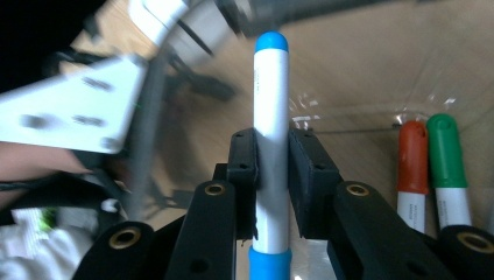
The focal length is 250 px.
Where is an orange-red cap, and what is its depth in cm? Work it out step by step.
Location: (413, 152)
Edges: (413, 121), (413, 191)
Size in pixels = 191 - 121 = 70 px
Physical size ≈ 4.5 cm
Distance = focal length · physical size / size in pixels = 250 · 4.5 / 70 = 16.1 cm
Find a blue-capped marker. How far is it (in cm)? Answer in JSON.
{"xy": [269, 253], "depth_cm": 9.5}
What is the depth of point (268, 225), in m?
0.095
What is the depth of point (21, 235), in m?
1.162
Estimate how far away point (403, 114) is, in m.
0.184
